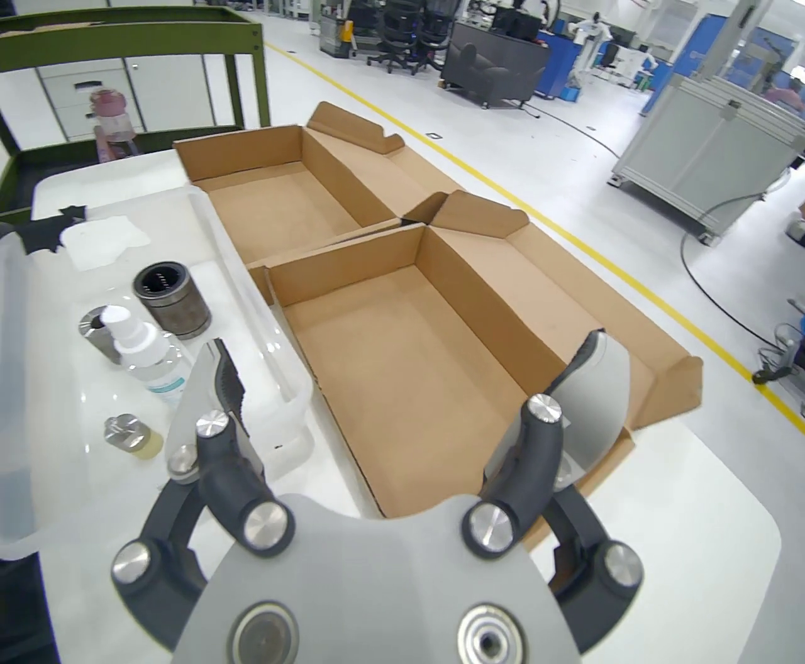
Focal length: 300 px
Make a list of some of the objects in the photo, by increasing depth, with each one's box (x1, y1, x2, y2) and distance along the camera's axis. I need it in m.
- white spray bottle: [101, 305, 192, 407]; 0.201 m
- metal cylindrical bearing: [133, 262, 211, 340]; 0.277 m
- brown cardboard box: [256, 191, 702, 517]; 0.362 m
- brown cardboard box: [174, 102, 459, 269]; 0.503 m
- pink water bottle: [90, 89, 136, 143]; 0.657 m
- white cabinet: [125, 55, 214, 131]; 1.461 m
- black office chair: [367, 0, 422, 74]; 3.050 m
- black office chair: [411, 0, 460, 75]; 3.119 m
- black office chair: [599, 42, 619, 69]; 3.885 m

